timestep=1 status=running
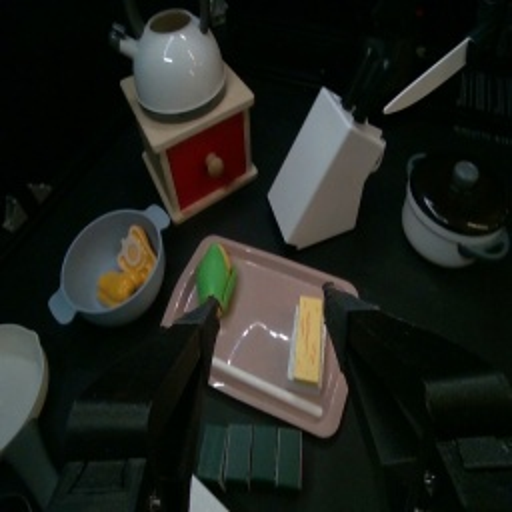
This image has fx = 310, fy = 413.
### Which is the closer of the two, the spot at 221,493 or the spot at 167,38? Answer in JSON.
{"result": "spot at 221,493"}

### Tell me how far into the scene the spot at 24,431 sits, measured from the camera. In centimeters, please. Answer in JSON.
{"result_cm": 31.0}

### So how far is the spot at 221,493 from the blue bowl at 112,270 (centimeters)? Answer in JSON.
{"result_cm": 25.4}

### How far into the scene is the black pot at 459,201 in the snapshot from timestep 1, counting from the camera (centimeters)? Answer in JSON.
{"result_cm": 37.9}

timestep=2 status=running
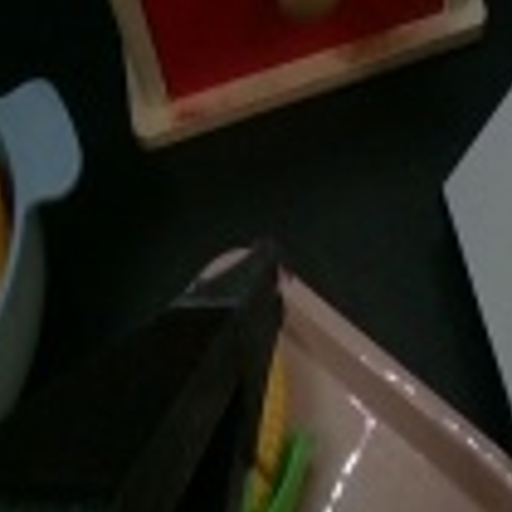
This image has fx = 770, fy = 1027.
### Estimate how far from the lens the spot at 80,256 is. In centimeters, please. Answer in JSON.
{"result_cm": 29.7}

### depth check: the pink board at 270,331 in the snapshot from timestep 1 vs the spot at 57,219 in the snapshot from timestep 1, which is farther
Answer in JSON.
{"result": "spot at 57,219 in the snapshot from timestep 1"}

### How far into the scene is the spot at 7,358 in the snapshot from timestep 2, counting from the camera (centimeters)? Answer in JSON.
{"result_cm": 23.9}

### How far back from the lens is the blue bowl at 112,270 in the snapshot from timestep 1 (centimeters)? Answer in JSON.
{"result_cm": 41.8}

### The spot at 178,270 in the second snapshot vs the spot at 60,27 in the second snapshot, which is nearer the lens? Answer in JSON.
{"result": "spot at 178,270 in the second snapshot"}

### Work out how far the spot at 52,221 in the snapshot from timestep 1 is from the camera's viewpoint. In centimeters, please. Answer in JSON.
{"result_cm": 48.3}

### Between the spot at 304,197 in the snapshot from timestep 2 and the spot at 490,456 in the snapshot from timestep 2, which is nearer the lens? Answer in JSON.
{"result": "spot at 490,456 in the snapshot from timestep 2"}

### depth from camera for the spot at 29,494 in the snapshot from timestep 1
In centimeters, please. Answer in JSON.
{"result_cm": 29.2}

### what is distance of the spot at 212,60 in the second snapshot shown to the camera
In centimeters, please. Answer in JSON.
{"result_cm": 29.3}

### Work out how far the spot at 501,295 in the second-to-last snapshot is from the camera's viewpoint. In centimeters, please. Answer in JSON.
{"result_cm": 38.7}

